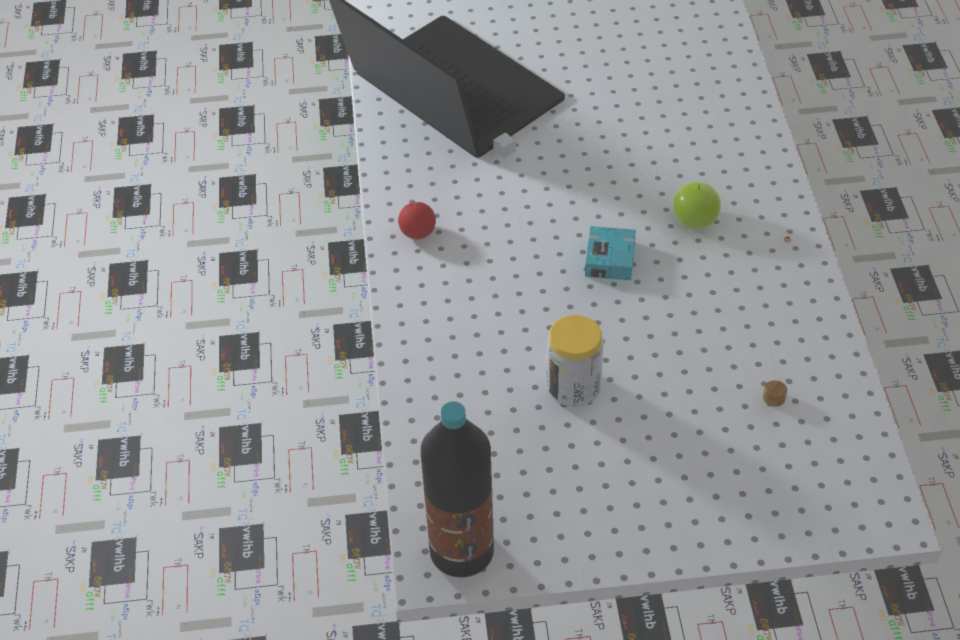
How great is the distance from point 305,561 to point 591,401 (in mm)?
927

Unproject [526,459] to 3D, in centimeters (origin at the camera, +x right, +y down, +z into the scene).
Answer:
(6.6, 19.8, 216.8)

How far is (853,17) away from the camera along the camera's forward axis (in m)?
3.947

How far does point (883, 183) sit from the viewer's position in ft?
11.652

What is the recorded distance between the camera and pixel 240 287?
3390 mm

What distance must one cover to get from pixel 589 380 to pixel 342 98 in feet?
5.913

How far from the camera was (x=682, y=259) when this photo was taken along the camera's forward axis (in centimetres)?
241.0

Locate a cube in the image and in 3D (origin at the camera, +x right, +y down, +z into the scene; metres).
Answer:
(504, 145), at (0.041, -0.292, 2.552)

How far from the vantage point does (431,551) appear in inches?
80.40

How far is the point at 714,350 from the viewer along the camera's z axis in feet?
7.509

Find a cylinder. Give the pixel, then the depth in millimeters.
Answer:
(775, 393), 2204 millimeters

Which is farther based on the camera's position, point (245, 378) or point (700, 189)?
point (245, 378)

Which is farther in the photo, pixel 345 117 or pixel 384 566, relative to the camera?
pixel 345 117

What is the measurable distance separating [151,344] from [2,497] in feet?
1.509

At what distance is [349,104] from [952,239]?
4.825 feet

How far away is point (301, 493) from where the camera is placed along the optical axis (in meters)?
3.028

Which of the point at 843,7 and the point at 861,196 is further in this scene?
the point at 843,7

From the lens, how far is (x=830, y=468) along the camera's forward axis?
2.145 meters

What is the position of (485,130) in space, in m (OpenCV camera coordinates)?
(0.009, -0.323, 2.597)
